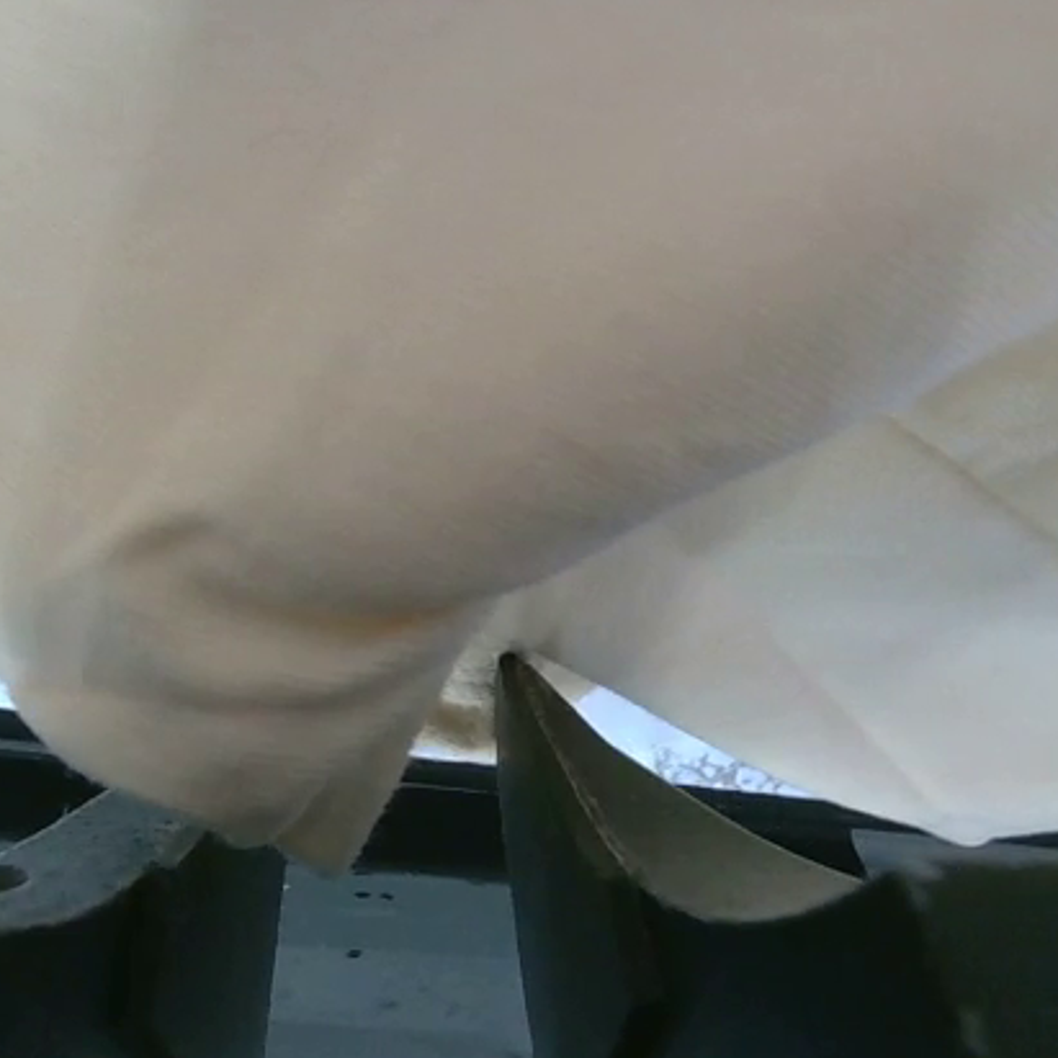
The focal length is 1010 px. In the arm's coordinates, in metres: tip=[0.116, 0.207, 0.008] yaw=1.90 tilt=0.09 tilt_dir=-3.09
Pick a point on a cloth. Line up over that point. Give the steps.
Cloth: at (832, 500)
Spot straight below the gripper: (393, 663)
Error right in the picture ≈ 0.060 m
Error up in the picture ≈ 0.028 m
Picture right, in the arm's axes = (cos(yaw), sin(yaw)) = (cos(1.90), sin(1.90)) = (-0.323, 0.946)
Picture up, in the arm's axes = (-sin(yaw), cos(yaw)) = (-0.946, -0.323)
Move = error right · picture right + error up · picture up = 0.060 · (-0.323, 0.946) + 0.028 · (-0.946, -0.323) = (-0.046, 0.048) m
Goal = tip + move = (0.116, 0.207) + (-0.046, 0.048) = (0.070, 0.255) m
Length of the move = √((-0.046)² + 0.048²) = 0.066 m
Lined up before moving (within 0.02 m)? 0.066 ≥ 0.02, so no
